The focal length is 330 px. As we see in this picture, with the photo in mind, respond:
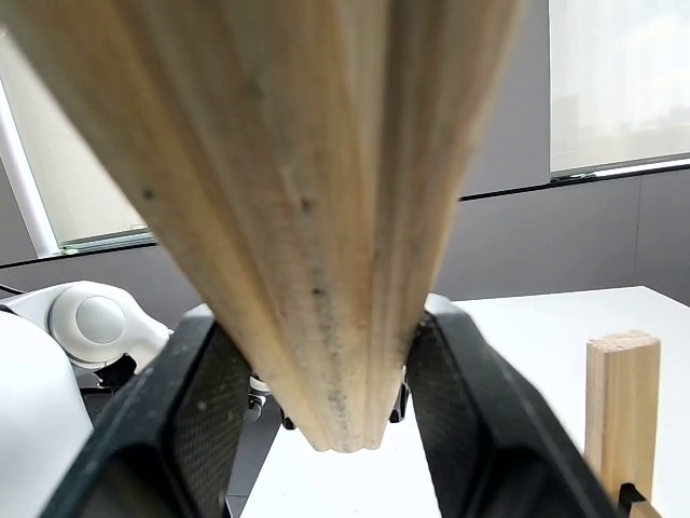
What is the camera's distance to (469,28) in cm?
3.3

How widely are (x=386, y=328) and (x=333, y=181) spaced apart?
1.43 inches

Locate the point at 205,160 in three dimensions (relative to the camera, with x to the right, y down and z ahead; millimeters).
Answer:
(-16, -14, 39)

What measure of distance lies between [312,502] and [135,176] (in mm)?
444

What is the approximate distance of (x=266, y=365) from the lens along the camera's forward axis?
0.079 m

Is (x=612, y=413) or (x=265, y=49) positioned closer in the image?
(x=265, y=49)

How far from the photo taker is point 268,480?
16.76 inches

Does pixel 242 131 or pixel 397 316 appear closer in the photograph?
pixel 242 131

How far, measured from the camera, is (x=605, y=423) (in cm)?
20.3

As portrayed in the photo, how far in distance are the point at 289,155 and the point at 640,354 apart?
10.03 inches

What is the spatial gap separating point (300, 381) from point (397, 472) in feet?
1.287

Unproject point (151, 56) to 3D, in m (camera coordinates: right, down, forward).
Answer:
(-0.018, -0.022, 0.032)

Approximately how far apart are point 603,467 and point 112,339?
43.2cm

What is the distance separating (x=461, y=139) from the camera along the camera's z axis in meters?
0.040

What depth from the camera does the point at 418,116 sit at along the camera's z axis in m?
0.038

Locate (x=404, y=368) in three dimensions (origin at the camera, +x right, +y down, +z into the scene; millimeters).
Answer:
(20, 27, 95)

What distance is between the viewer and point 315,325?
65 mm

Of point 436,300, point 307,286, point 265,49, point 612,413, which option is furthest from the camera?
point 612,413

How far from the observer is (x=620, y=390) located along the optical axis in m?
0.199

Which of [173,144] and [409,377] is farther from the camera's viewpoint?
[409,377]

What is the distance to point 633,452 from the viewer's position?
0.204m

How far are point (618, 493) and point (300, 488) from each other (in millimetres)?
325

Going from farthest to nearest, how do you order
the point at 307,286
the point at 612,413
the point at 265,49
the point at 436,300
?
the point at 612,413
the point at 436,300
the point at 307,286
the point at 265,49
